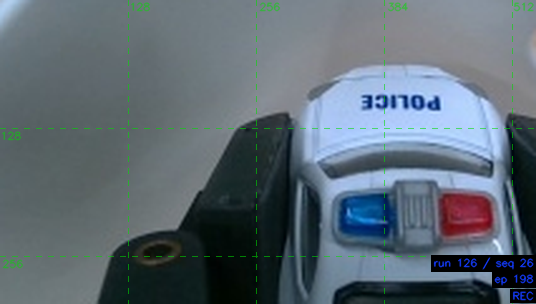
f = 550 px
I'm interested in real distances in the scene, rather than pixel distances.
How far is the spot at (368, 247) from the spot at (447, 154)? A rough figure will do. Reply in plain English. The spot at (368, 247) and the spot at (447, 154) sit about 2 centimetres from each other.
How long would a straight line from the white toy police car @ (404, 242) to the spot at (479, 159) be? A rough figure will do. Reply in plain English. The 3D distance between the white toy police car @ (404, 242) and the spot at (479, 159) comes to 2 centimetres.
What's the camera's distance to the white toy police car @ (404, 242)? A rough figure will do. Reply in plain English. The range from the camera to the white toy police car @ (404, 242) is 7 centimetres.
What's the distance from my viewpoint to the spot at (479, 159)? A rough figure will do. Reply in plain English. The distance between the lens and the spot at (479, 159) is 8 centimetres.
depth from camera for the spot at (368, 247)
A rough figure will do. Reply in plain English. Relative to the camera, the spot at (368, 247) sits at a depth of 7 centimetres.
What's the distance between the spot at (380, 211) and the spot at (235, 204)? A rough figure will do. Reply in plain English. Going straight from the spot at (380, 211) to the spot at (235, 204) covers 2 centimetres.
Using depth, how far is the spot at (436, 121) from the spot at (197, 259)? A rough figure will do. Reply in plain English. Between the spot at (436, 121) and the spot at (197, 259), the distance is 4 centimetres.
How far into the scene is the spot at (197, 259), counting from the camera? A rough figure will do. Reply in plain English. The spot at (197, 259) sits 7 centimetres from the camera.
